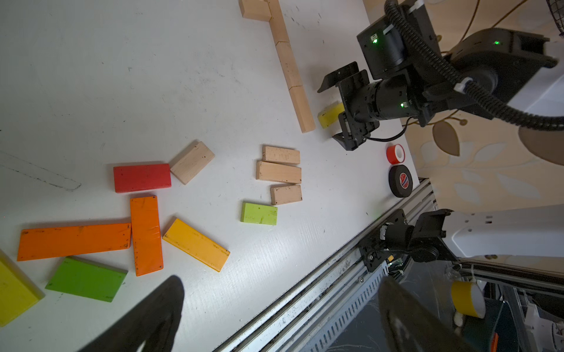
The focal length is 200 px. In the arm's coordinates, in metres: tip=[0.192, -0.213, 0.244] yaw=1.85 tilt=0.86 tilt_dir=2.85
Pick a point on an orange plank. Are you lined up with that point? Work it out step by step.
Orange plank: at (53, 242)
Going straight down, the gripper lands at: (200, 246)
Error right in the image ≈ -0.144 m
Error up in the image ≈ 0.011 m
Image right, in the arm's axes = (cos(yaw), sin(yaw)) = (cos(1.85), sin(1.85)) = (-0.276, 0.961)
Image up, in the arm's axes = (-sin(yaw), cos(yaw)) = (-0.961, -0.276)
Move = error right × image right + error up × image up = -0.144 × (-0.276, 0.961) + 0.011 × (-0.961, -0.276) = (0.029, -0.141) m
Goal = tip + move = (0.192, -0.213) + (0.029, -0.141) = (0.221, -0.354) m
Length of the move = √(0.029² + (-0.141)²) = 0.144 m
Lined up (within 0.02 m)? 0.144 ≥ 0.02, so no
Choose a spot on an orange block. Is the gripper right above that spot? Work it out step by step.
Orange block: at (145, 229)
Going straight down, the gripper lands at: (200, 246)
Error right in the image ≈ -0.065 m
Error up in the image ≈ 0.023 m
Image right, in the arm's axes = (cos(yaw), sin(yaw)) = (cos(1.85), sin(1.85)) = (-0.276, 0.961)
Image up, in the arm's axes = (-sin(yaw), cos(yaw)) = (-0.961, -0.276)
Move = error right × image right + error up × image up = -0.065 × (-0.276, 0.961) + 0.023 × (-0.961, -0.276) = (-0.004, -0.069) m
Goal = tip + move = (0.192, -0.213) + (-0.004, -0.069) = (0.188, -0.282) m
Length of the move = √((-0.004)² + (-0.069)²) = 0.069 m
Lined up (within 0.02 m)? 0.069 ≥ 0.02, so no
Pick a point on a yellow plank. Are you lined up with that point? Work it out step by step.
Yellow plank: at (181, 235)
Going straight down, the gripper lands at: (200, 246)
Error right in the image ≈ -0.025 m
Error up in the image ≈ 0.014 m
Image right, in the arm's axes = (cos(yaw), sin(yaw)) = (cos(1.85), sin(1.85)) = (-0.276, 0.961)
Image up, in the arm's axes = (-sin(yaw), cos(yaw)) = (-0.961, -0.276)
Move = error right × image right + error up × image up = -0.025 × (-0.276, 0.961) + 0.014 × (-0.961, -0.276) = (-0.007, -0.028) m
Goal = tip + move = (0.192, -0.213) + (-0.007, -0.028) = (0.185, -0.241) m
Length of the move = √((-0.007)² + (-0.028)²) = 0.029 m
Lined up (within 0.02 m)? 0.029 ≥ 0.02, so no
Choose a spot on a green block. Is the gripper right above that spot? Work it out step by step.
Green block: at (83, 277)
Going straight down, the gripper lands at: (200, 246)
Error right in the image ≈ -0.116 m
Error up in the image ≈ -0.024 m
Image right, in the arm's axes = (cos(yaw), sin(yaw)) = (cos(1.85), sin(1.85)) = (-0.276, 0.961)
Image up, in the arm's axes = (-sin(yaw), cos(yaw)) = (-0.961, -0.276)
Move = error right × image right + error up × image up = -0.116 × (-0.276, 0.961) + (-0.024) × (-0.961, -0.276) = (0.055, -0.105) m
Goal = tip + move = (0.192, -0.213) + (0.055, -0.105) = (0.247, -0.318) m
Length of the move = √(0.055² + (-0.105)²) = 0.119 m
Lined up (within 0.02 m)? 0.119 ≥ 0.02, so no
